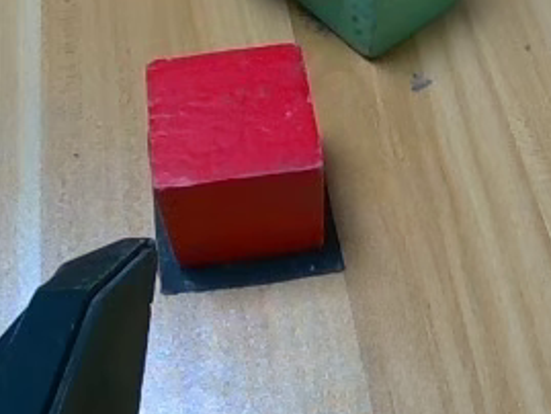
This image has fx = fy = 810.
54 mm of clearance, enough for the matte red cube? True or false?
True.
